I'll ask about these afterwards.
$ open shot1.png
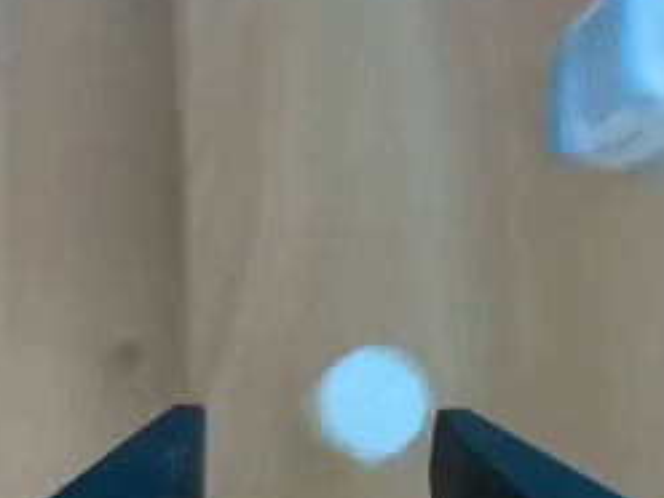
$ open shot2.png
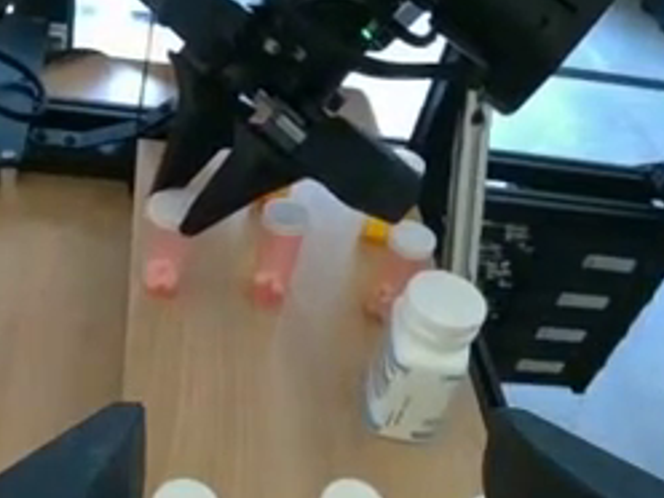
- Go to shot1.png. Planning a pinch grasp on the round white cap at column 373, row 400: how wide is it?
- I'd estimate 0.031 metres.
